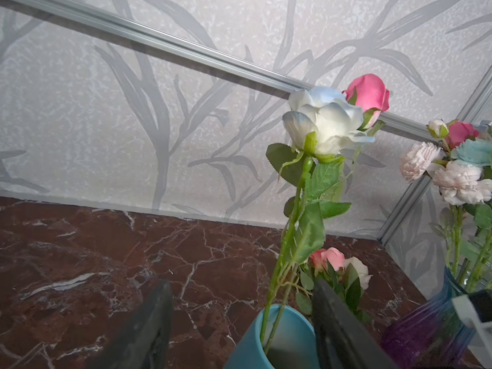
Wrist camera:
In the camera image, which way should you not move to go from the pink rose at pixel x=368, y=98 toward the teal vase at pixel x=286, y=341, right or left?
right
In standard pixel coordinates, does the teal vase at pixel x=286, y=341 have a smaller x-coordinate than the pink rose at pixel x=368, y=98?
yes
